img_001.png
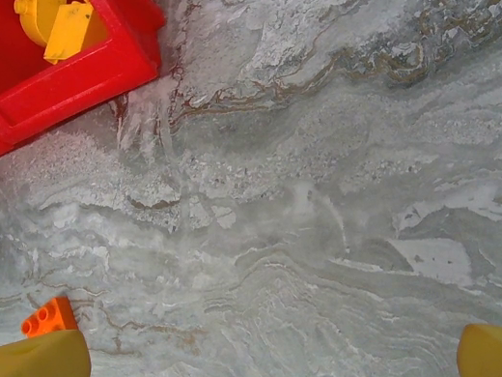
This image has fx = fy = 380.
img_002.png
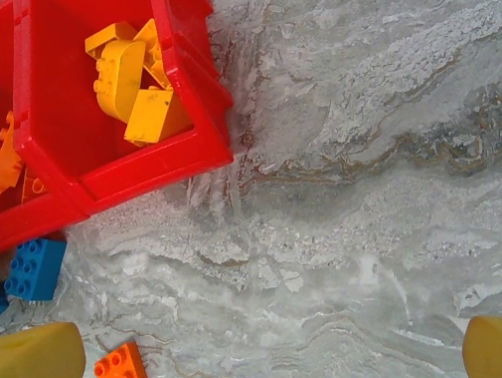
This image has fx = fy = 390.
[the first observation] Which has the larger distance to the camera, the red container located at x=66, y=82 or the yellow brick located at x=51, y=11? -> the yellow brick
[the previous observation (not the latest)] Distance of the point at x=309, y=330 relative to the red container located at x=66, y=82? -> around 196 millimeters
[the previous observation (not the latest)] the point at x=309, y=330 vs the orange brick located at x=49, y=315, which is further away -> the orange brick located at x=49, y=315
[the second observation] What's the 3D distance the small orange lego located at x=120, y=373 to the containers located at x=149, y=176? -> around 134 millimeters
